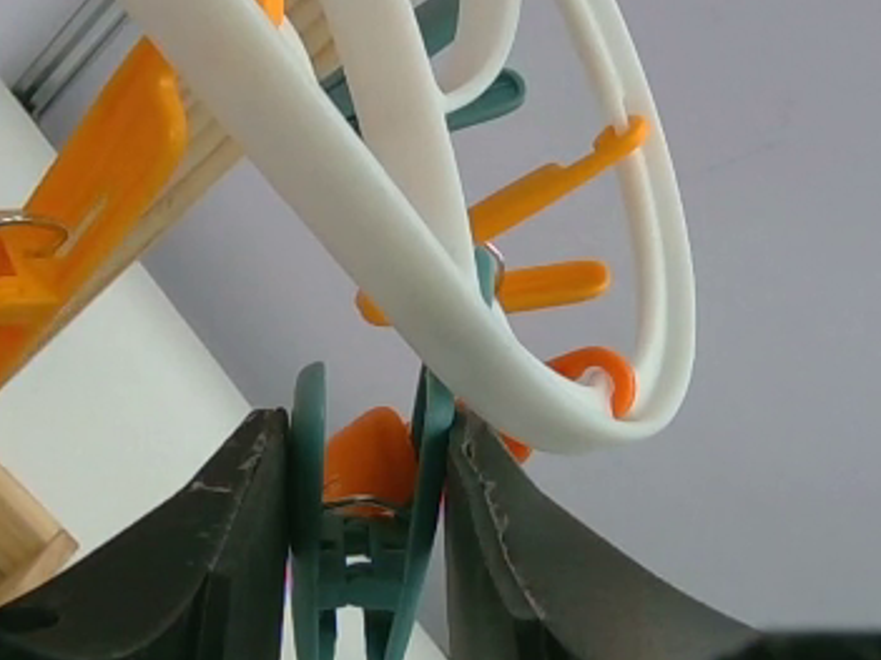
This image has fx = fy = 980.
Would you say the orange clip at pixel (134, 124) is left or right of the gripper? Reply in plain English. Answer: To grasp the orange clip at pixel (134, 124), the jaws have to slide left.
Determine how far the end effector tips are from the teal clip at pixel (352, 563). Answer in inches. Reply in plain English. Answer: Distance from the fingertips to the teal clip at pixel (352, 563): 0.8 in.
